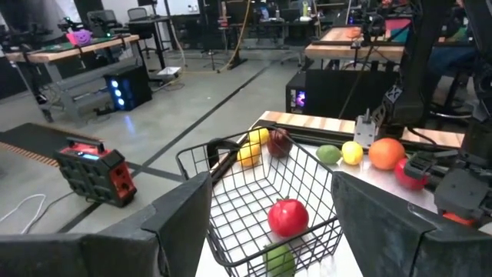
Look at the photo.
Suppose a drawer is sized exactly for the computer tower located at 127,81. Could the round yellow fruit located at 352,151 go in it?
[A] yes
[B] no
A
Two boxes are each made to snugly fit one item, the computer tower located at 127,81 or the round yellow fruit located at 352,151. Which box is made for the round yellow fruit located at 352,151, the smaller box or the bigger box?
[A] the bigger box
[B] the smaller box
B
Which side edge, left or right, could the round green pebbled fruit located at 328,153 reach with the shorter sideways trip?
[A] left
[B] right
B
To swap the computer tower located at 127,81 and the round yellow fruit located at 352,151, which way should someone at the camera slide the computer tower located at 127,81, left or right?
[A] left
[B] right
B
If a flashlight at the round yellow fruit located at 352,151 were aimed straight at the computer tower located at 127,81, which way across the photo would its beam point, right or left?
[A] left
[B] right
A
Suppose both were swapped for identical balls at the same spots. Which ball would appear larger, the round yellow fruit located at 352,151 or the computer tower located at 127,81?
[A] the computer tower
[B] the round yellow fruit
B
